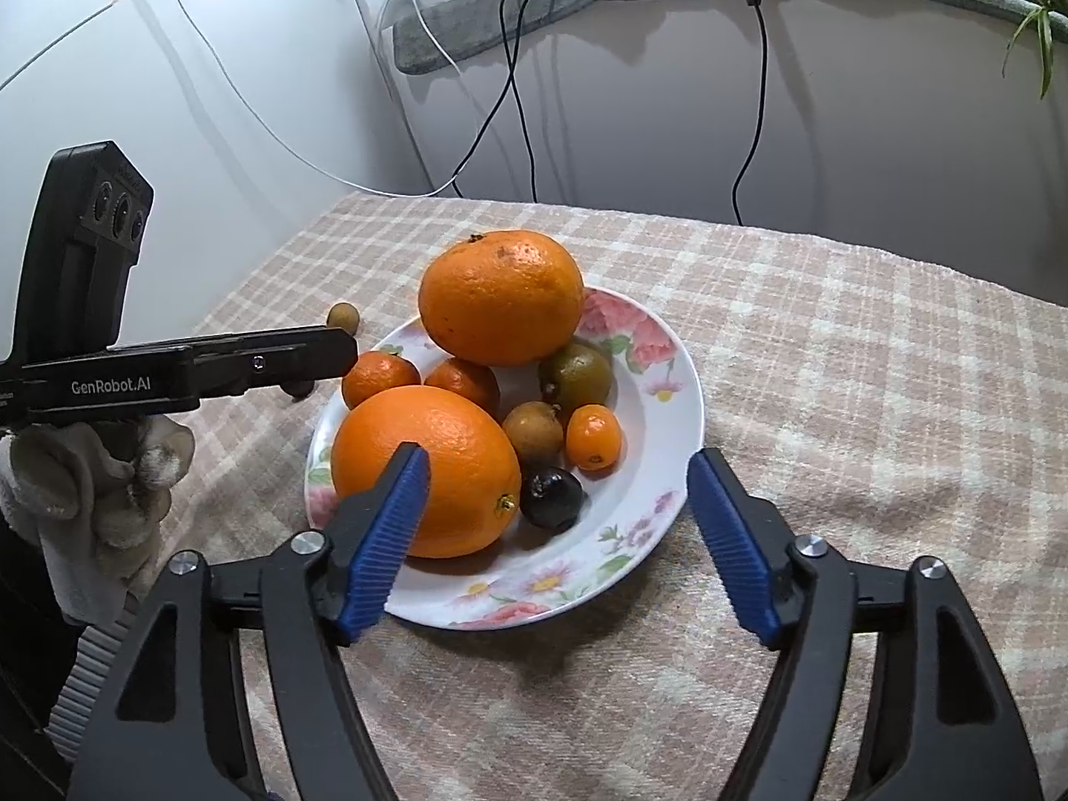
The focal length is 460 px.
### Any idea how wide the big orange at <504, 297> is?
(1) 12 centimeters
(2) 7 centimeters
(2) 7 centimeters

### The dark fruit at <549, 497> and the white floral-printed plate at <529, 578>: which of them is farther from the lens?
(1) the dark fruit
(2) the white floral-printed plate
(1) the dark fruit

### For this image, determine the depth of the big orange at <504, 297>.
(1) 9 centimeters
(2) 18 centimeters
(2) 18 centimeters

